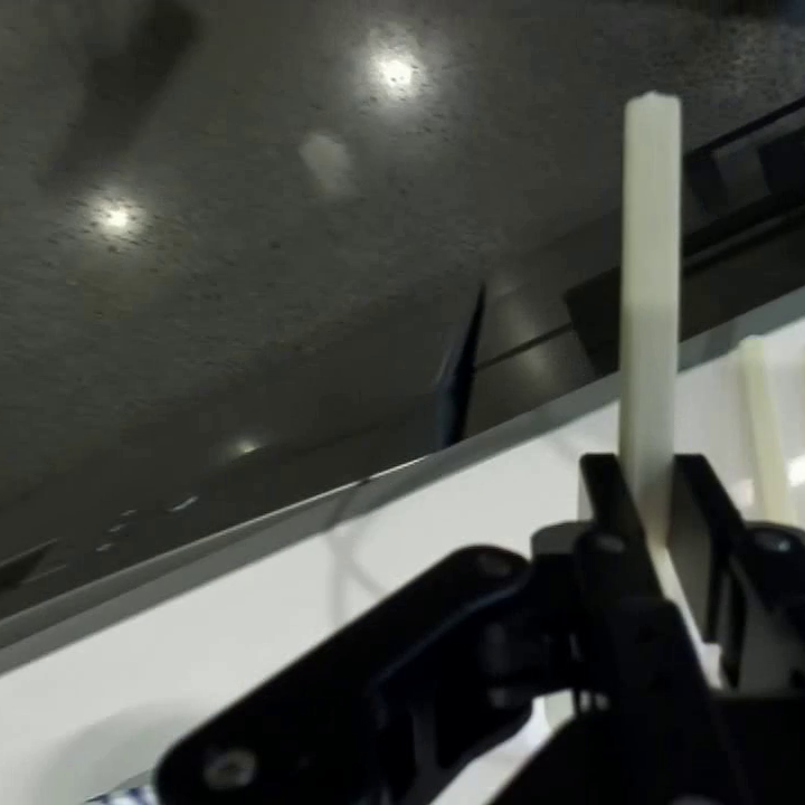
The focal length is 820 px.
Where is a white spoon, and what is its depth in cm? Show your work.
Pixel: (650, 257)
Opposite edges: (619, 332), (678, 333)
Apparent size = sqrt((678 - 619)^2 + (333 - 332)^2) = 59 px
Physical size: about 1.1 cm
Distance = focal length * physical size / apparent size = 820 * 1.1 / 59 = 15.3 cm
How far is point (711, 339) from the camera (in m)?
0.321
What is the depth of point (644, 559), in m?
0.124
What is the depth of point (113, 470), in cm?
123.3
